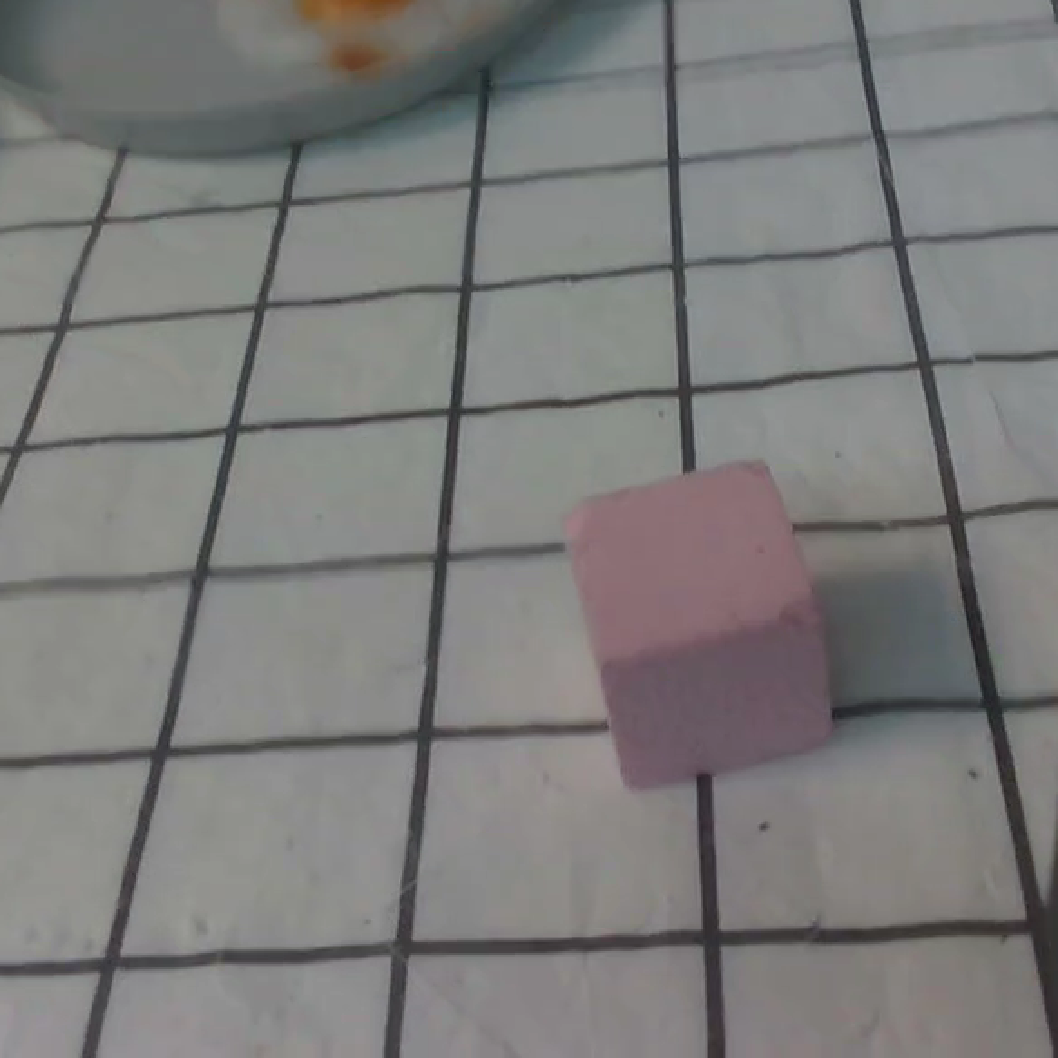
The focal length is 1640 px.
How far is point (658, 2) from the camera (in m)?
0.444
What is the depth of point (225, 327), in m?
0.376
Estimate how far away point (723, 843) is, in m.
0.262
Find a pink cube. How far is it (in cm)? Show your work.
Position in the image: (691, 571)
Opposite edges: (670, 480), (738, 767)
Size in the image = √((738 − 670)² + (767 − 480)²) = 295 px
Real size ≈ 4.8 cm
Distance = focal length × real size ÷ size in the image = 1640 × 4.8 ÷ 295 = 26.7 cm
